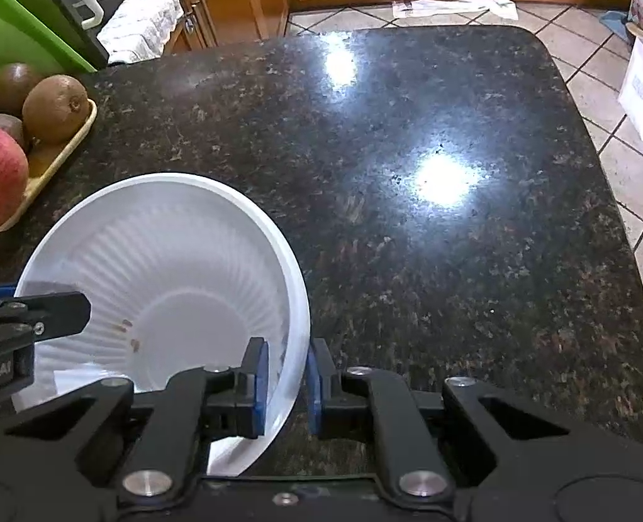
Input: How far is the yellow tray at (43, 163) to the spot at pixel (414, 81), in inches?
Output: It's about 11.9 in.
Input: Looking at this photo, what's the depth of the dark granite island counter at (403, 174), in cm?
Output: It's about 27.8 cm away.
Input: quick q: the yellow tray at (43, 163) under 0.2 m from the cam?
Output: Nope
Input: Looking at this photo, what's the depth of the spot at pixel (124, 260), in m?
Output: Maybe 0.187 m.
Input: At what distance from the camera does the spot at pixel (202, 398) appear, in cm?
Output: The camera is 8.6 cm from the spot at pixel (202, 398).
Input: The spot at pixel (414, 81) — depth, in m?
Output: 0.323 m from the camera.
